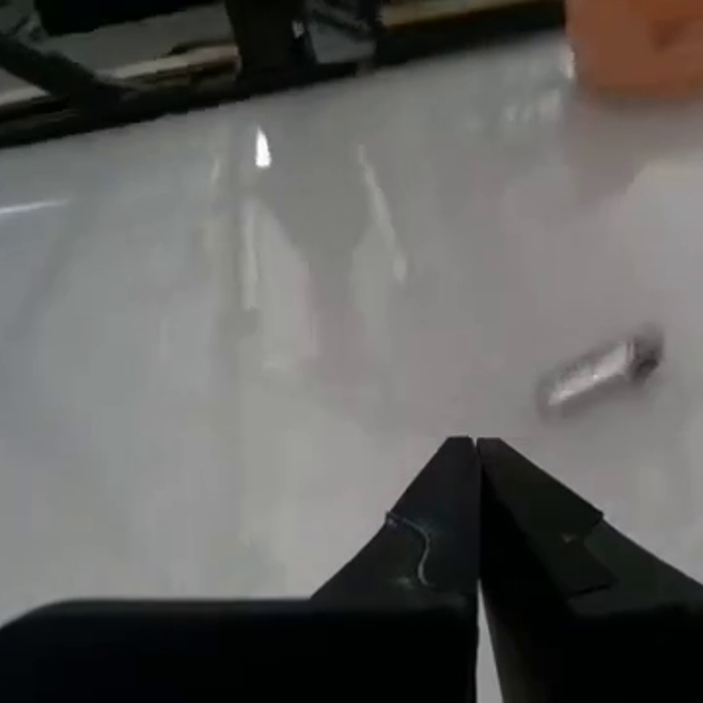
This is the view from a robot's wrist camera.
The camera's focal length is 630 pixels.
Which of left or right would make the claim 'the silvery battery at (612, 370) isn't on the gripper's ___' a lie, judging by the camera view?

Right.

If one sentence says the silvery battery at (612, 370) is not left of centre and another says the silvery battery at (612, 370) is not right of centre, which sentence is correct, the first or the second?

The first.

If an object sitting exactly at the photo's centre swapped places with the orange bin at (661, 47), which way would the orange bin at (661, 47) move, right or left?

Left.

